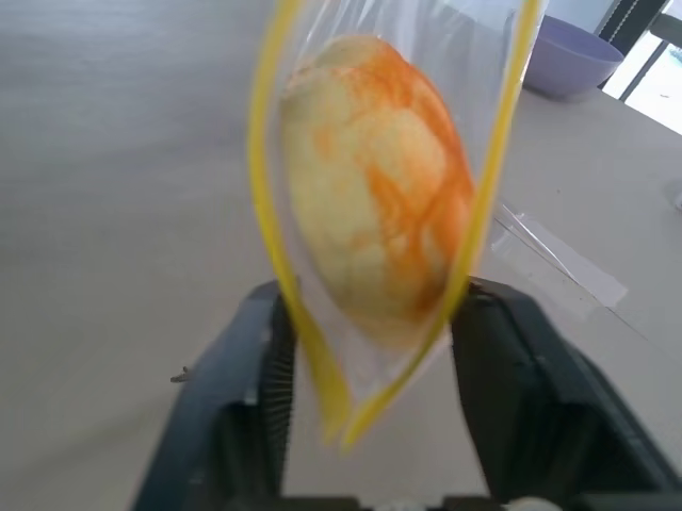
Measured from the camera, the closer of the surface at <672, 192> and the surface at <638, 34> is the surface at <672, 192>.
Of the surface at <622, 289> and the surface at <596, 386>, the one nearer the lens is the surface at <596, 386>.
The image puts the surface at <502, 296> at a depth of 2.9 inches.
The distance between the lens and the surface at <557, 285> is 9.3 inches.
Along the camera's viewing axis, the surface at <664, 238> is 12.2 inches out.
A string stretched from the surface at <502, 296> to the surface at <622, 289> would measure 9.0 inches.
